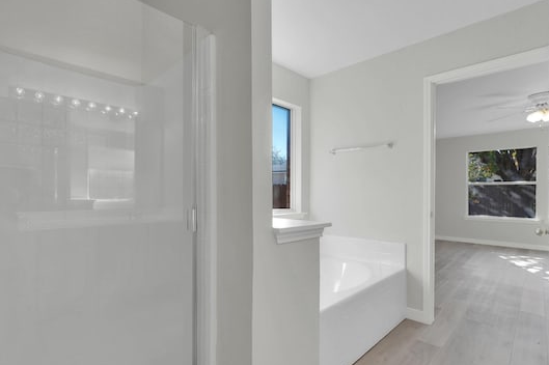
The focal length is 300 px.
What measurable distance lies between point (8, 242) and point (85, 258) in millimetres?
257

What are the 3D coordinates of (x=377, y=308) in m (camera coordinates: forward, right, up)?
(2.25, 0.76, -0.94)

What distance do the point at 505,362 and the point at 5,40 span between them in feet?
10.3

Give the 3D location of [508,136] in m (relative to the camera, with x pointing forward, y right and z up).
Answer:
(6.30, 4.65, 0.91)

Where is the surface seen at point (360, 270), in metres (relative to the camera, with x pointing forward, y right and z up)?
(2.84, 0.80, -0.83)

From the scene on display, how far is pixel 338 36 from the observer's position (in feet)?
8.52

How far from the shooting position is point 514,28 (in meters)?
2.29

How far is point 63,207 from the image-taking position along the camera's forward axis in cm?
109

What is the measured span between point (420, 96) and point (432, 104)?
11 centimetres

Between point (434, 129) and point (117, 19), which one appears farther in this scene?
point (434, 129)

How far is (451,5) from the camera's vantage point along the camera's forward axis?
2.22 m

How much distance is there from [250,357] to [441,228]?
7.16m

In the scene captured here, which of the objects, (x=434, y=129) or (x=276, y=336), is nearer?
(x=276, y=336)

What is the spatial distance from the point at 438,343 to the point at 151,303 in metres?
2.11

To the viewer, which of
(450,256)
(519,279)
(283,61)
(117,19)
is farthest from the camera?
(450,256)

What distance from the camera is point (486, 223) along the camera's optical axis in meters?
6.55

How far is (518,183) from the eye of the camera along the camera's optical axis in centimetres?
630

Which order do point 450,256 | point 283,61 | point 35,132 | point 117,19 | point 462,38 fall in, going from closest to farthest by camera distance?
point 35,132
point 117,19
point 462,38
point 283,61
point 450,256

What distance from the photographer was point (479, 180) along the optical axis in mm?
6756

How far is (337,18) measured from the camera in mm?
2318

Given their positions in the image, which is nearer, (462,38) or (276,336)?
(276,336)

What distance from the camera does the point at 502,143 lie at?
20.8ft

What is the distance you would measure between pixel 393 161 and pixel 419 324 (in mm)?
1439
